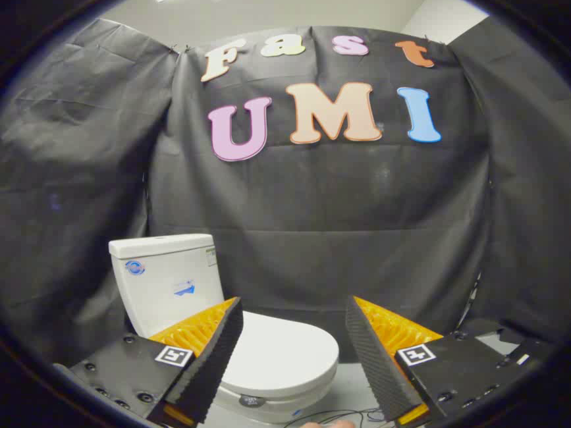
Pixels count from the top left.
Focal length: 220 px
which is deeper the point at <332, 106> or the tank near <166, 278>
the point at <332, 106>
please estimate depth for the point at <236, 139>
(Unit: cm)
81.5 cm
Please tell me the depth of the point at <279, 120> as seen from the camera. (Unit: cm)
75.2 cm
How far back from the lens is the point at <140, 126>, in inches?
30.4 in
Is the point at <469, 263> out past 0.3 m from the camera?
yep
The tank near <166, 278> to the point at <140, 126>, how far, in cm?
81.1 cm
